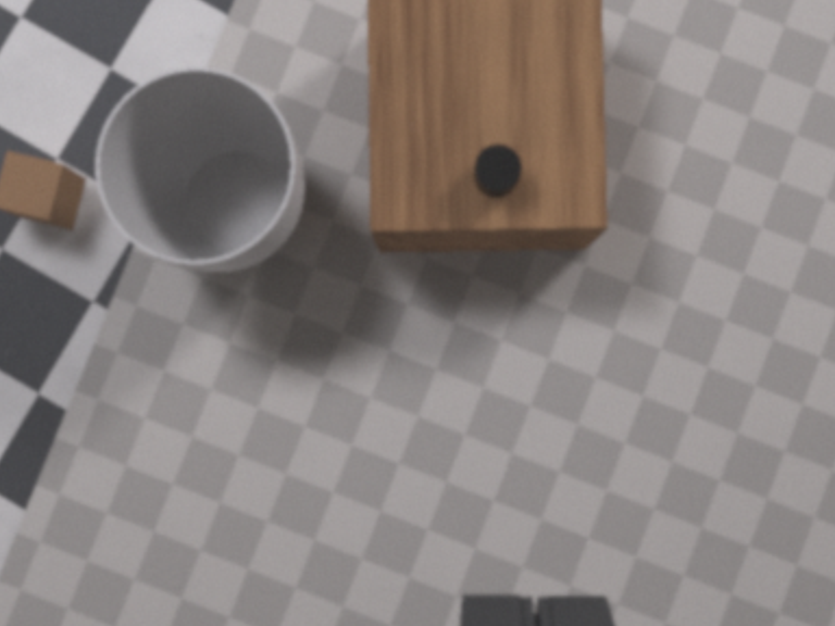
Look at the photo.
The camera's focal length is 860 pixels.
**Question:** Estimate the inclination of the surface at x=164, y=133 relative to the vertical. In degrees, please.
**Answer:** 11 deg

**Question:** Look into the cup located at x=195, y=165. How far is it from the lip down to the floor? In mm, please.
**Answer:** 65 millimetres

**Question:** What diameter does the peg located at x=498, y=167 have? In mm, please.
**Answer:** 18 millimetres

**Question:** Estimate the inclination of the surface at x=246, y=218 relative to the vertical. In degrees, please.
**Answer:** 90 deg

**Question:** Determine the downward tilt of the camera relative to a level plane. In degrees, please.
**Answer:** 84 deg

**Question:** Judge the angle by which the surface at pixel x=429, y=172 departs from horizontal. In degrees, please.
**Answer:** 0 deg

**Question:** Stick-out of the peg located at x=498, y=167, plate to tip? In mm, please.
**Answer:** 13 millimetres

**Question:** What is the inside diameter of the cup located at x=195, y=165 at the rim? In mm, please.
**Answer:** 72 millimetres

